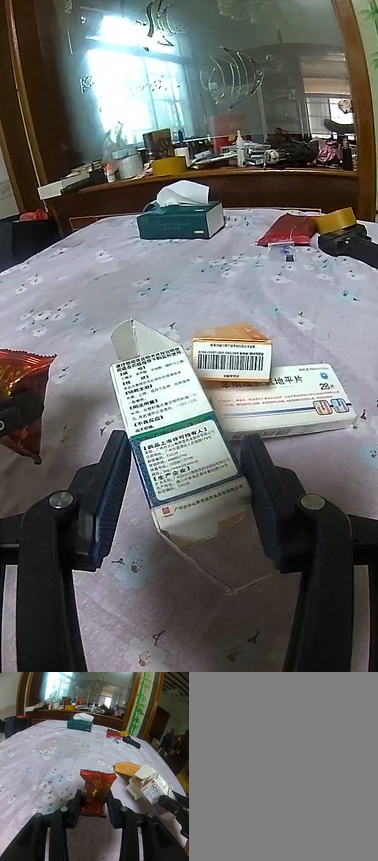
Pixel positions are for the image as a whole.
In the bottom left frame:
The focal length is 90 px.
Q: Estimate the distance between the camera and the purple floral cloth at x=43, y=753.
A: 25.5 centimetres
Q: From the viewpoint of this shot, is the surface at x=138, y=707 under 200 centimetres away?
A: yes
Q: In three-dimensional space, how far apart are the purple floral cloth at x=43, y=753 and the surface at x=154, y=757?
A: 54.2 centimetres
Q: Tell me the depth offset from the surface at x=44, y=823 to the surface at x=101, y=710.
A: 65.7 centimetres
